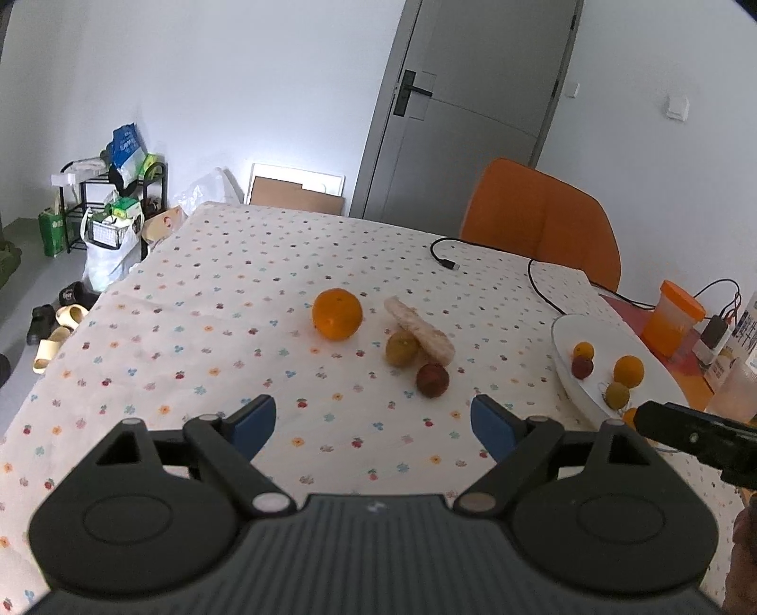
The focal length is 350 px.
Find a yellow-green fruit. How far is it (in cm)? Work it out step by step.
Position in the image: (401, 349)
Endpoints: (393, 366), (410, 332)
Size in the image = √((410 - 393)² + (366 - 332)²) = 38 px
True size ≈ 3.0 cm
Distance = focal length · true size / size in the image = 350 · 3.0 / 38 = 27.6 cm
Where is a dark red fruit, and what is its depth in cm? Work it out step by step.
Position in the image: (432, 380)
Endpoints: (420, 368), (444, 392)
Size in the image = √((444 - 420)² + (392 - 368)²) = 34 px
True size ≈ 2.6 cm
Distance = focal length · true size / size in the image = 350 · 2.6 / 34 = 26.8 cm
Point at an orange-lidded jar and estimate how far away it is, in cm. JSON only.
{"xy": [674, 317], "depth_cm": 43.2}
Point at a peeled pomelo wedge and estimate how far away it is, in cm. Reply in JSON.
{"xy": [420, 330], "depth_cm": 28.2}
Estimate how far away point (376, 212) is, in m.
1.735
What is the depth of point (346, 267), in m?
0.404
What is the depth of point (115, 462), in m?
0.069
